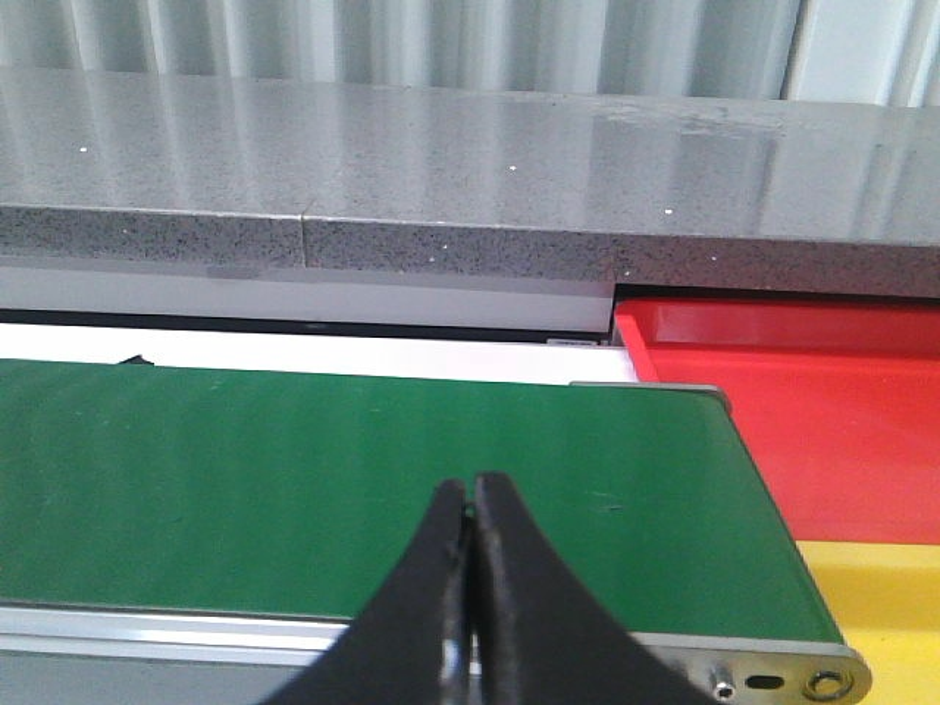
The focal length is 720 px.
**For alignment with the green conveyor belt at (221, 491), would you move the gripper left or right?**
Left.

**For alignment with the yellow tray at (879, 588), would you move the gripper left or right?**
Right.

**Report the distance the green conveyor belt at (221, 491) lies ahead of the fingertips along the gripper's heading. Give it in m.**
0.145 metres.

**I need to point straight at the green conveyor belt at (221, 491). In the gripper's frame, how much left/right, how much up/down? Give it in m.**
0.100 metres left; 0.085 metres down.

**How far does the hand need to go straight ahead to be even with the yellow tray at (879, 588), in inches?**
6.3 inches.

